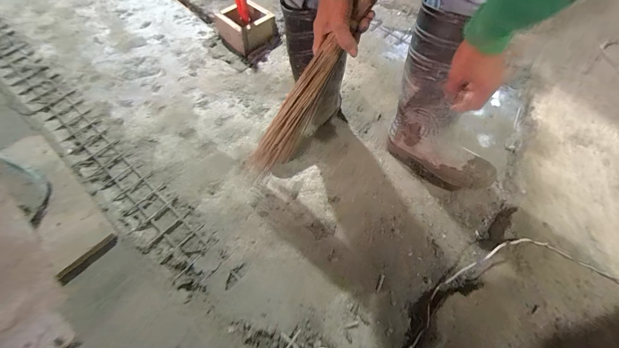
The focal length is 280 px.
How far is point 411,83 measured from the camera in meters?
0.628

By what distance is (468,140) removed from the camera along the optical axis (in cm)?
83.5

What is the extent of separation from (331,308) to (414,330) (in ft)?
0.589

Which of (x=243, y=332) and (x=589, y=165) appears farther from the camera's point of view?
(x=589, y=165)

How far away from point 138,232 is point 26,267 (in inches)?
8.17

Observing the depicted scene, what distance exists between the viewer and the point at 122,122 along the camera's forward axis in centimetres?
83.2

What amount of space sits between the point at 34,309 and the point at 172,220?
278 millimetres

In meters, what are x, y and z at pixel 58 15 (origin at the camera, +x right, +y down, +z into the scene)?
(-0.962, -0.609, 1.079)

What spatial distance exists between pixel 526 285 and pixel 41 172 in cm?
111.9

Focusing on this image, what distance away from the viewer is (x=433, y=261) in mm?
663

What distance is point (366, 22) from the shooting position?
42.9 cm

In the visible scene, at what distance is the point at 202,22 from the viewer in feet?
3.498

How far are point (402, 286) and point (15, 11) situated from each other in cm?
171.4

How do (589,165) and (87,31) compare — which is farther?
(87,31)

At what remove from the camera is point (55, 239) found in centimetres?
57.4

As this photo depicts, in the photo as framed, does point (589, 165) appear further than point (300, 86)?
Yes

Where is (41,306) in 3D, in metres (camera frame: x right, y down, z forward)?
(-0.488, 0.241, 0.511)

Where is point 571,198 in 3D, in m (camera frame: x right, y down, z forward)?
(0.661, 0.062, 0.710)

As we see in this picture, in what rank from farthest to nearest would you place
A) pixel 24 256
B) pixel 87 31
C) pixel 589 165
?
pixel 87 31 > pixel 589 165 > pixel 24 256

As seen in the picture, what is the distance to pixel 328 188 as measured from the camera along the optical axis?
745 mm

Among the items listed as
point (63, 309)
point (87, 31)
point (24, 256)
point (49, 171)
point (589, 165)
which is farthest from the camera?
point (87, 31)

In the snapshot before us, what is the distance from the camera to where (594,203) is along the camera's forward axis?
701 millimetres

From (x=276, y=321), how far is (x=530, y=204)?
0.670 meters
